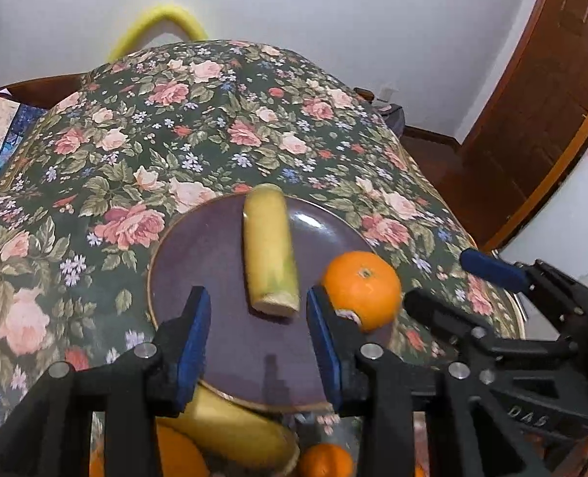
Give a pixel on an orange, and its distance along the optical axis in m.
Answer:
[363,283], 0.202 m

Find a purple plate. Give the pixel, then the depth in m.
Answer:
(211, 256), 0.233 m

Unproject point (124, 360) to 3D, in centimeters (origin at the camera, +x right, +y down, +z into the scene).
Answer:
(-4.2, 3.2, 6.3)

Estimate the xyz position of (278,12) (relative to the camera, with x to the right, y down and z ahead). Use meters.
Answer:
(-0.042, -1.012, 1.064)

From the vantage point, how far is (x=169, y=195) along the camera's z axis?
275 millimetres

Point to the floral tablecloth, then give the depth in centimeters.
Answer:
(187, 124), 35.5 centimeters

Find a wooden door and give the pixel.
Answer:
(552, 110)

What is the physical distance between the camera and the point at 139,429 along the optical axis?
44 mm

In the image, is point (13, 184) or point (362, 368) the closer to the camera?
point (362, 368)

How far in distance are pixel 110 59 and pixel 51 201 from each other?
4.064ft

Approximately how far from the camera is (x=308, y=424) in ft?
0.577

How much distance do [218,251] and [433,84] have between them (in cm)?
197.3

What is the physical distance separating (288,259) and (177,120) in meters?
0.257

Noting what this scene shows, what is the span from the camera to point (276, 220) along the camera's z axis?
0.768 ft

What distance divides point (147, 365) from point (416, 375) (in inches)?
2.76

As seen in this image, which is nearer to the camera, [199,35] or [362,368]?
[362,368]

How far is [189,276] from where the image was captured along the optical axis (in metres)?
0.213

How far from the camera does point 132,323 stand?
0.580 ft

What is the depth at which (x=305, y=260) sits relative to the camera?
25.7 centimetres

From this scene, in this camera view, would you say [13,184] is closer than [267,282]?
No

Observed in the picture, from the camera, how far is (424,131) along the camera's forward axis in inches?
76.89
